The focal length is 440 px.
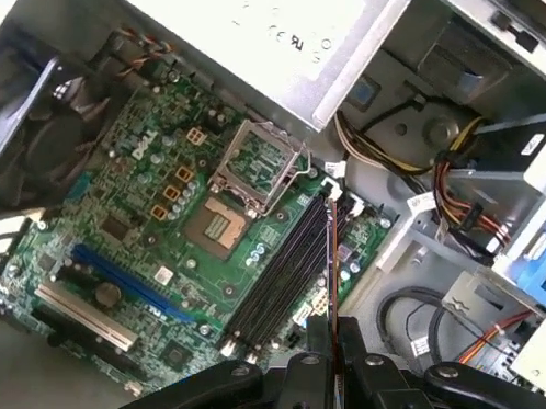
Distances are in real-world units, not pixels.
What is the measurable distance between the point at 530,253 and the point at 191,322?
263mm

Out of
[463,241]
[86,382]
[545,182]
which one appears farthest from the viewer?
[86,382]

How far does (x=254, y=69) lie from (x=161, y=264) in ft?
0.690

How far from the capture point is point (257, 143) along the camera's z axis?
1.140 ft

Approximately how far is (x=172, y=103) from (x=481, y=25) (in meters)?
0.235

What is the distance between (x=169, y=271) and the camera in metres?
0.360

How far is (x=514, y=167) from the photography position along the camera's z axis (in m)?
0.214

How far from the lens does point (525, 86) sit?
215 mm

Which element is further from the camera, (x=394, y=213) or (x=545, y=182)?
(x=394, y=213)

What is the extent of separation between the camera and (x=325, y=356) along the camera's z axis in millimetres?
120

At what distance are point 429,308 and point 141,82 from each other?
29.6 centimetres

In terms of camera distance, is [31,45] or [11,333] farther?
[11,333]

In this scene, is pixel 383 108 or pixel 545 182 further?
pixel 383 108

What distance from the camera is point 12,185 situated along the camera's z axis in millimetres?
242

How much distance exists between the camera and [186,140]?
35.0cm

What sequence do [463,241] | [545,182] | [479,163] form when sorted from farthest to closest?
[463,241] > [479,163] > [545,182]

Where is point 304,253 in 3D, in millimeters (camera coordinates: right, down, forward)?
(25, 40, 347)

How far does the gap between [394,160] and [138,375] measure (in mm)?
277

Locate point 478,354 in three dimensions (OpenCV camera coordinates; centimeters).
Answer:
(15.4, 11.3, 31.2)

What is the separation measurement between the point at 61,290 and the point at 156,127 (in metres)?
0.152

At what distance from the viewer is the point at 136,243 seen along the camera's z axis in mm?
360

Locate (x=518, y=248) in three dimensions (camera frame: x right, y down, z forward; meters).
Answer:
(0.117, 0.021, 0.199)

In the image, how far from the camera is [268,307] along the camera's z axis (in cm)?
35.3
